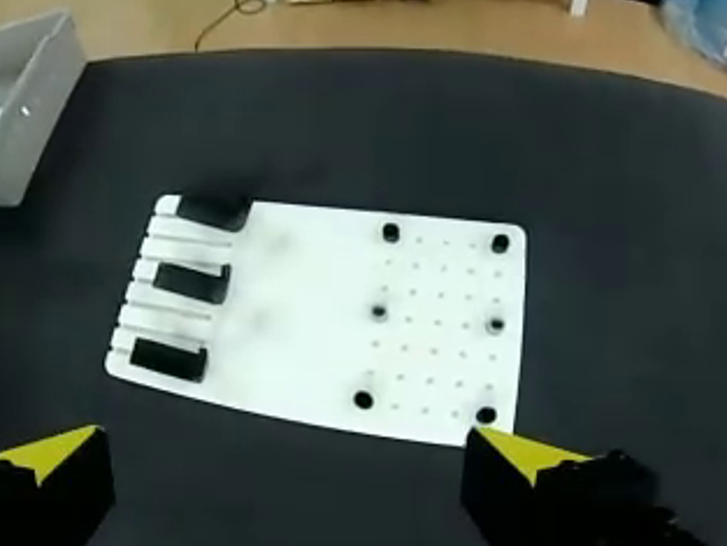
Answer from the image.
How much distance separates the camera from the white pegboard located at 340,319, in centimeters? 33 cm, roughly.
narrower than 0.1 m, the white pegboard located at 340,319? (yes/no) no
